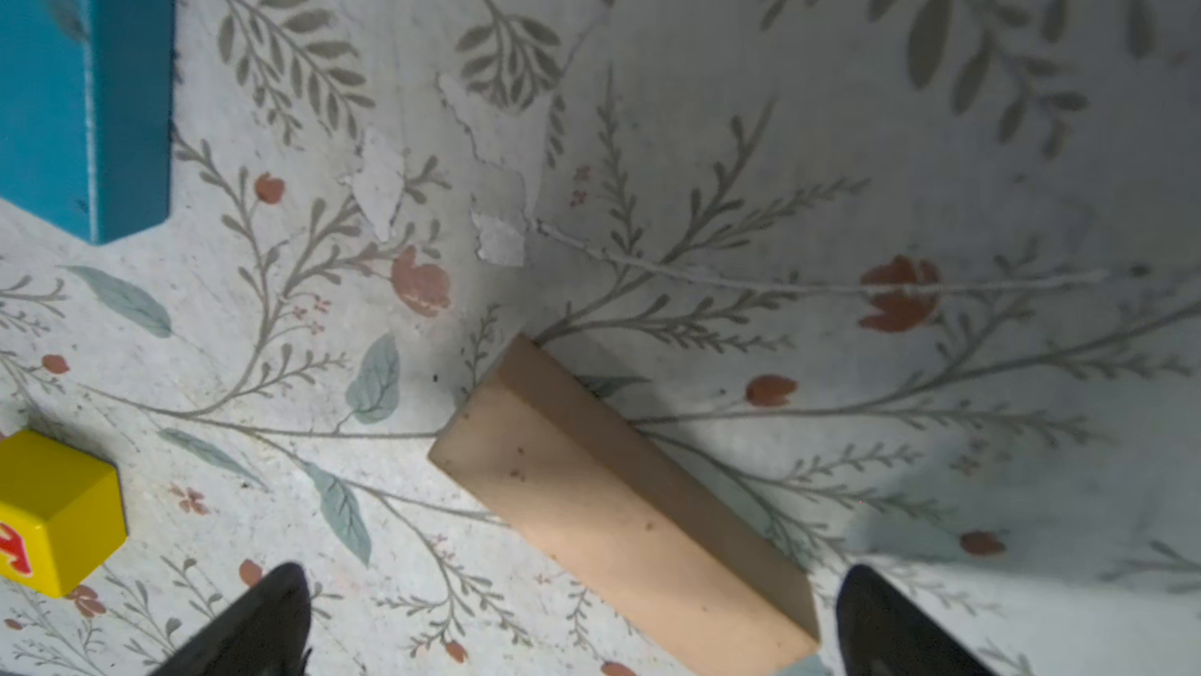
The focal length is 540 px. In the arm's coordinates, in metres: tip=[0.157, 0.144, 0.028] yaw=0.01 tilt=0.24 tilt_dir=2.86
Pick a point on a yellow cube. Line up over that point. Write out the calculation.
Yellow cube: pixel (36, 500)
Where the gripper would land: (577, 561)
Gap right in the picture ≈ -0.134 m
Gap up in the picture ≈ -0.013 m (measured in the arm's xy plane; from this camera angle, the point appears above the landing spot)
Picture right, in the arm's axes = (cos(yaw), sin(yaw)) = (cos(0.01), sin(0.01)) = (1.000, 0.010)
Picture up, in the arm's axes = (-sin(yaw), cos(yaw)) = (-0.010, 1.000)
Move = gap right * picture right + gap up * picture up = -0.134 * (1.000, 0.010) + (-0.013) * (-0.010, 1.000) = (-0.134, -0.014) m
New position = tip + move = (0.157, 0.144) + (-0.134, -0.014) = (0.023, 0.130) m
Distance to move = sqrt((-0.134)^2 + (-0.014)^2) = 0.135 m
Already lined up (within 0.02 m)? 0.135 >= 0.02, so no
